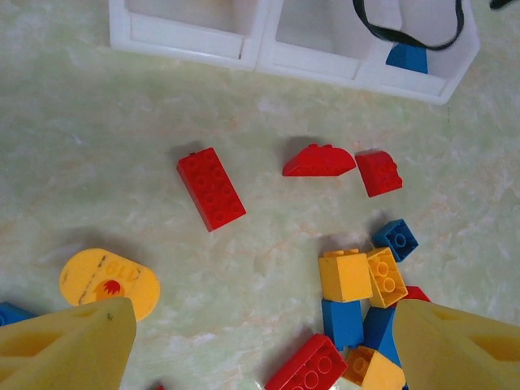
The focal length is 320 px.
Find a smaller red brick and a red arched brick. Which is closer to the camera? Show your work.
Smaller red brick: pixel (379, 171), depth ≈ 32.8 cm
Red arched brick: pixel (319, 162), depth ≈ 29.0 cm
Comparison: 29.0 < 32.8
Closer to the camera: red arched brick
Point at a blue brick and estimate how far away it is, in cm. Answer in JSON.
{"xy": [406, 58], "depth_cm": 36.2}
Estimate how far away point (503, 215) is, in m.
0.413
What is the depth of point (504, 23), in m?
0.516
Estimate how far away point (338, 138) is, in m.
0.344
